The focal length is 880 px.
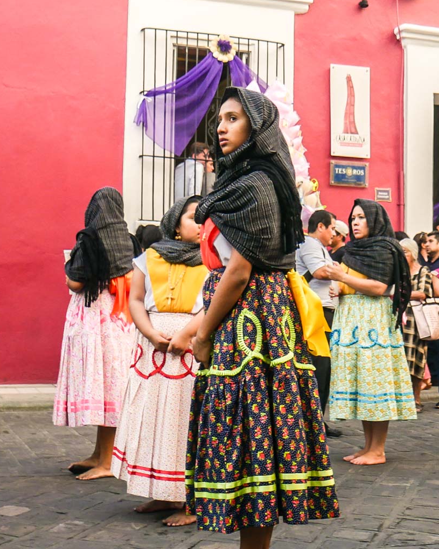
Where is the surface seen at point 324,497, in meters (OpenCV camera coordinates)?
(0.43, 0.91, 3.59)

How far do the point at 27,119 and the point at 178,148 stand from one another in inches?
73.9

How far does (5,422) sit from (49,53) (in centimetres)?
474

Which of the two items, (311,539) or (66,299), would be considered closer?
(311,539)

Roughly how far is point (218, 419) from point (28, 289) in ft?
24.4

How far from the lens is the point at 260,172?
355 cm

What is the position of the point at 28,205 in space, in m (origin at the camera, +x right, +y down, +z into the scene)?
(-2.28, -0.82, 10.58)

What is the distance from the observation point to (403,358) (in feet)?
22.0

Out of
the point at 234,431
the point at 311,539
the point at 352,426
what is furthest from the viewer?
the point at 352,426

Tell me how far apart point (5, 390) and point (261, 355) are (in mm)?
7008

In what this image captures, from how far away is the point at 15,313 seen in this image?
10.5 meters

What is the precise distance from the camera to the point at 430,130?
40.6 ft

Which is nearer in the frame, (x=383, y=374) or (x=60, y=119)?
(x=383, y=374)

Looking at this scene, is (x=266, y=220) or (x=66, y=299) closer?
(x=266, y=220)

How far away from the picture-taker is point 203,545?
14.1 feet

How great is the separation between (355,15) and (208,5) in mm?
2143

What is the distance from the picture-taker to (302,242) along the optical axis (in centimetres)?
366

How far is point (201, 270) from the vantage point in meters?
5.01

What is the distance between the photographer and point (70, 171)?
424 inches

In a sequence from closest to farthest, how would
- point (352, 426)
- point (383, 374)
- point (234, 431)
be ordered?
point (234, 431), point (383, 374), point (352, 426)

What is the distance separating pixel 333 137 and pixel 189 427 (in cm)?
875

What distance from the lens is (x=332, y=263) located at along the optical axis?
288 inches

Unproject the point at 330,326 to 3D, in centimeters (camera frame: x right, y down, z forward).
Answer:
(101, 48, 806)
